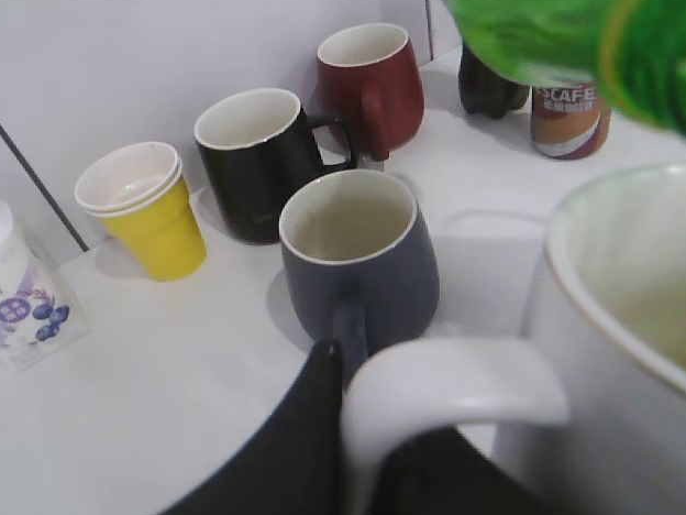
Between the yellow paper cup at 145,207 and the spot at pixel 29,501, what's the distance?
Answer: Straight line: 17.8 cm.
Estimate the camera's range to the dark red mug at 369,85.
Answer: 42.5 cm or so.
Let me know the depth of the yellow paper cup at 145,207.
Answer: The camera is 35.3 cm from the yellow paper cup at 145,207.
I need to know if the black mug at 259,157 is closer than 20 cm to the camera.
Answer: no
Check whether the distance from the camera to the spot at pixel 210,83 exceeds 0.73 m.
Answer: no
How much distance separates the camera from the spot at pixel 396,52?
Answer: The camera is 42.6 cm from the spot at pixel 396,52.
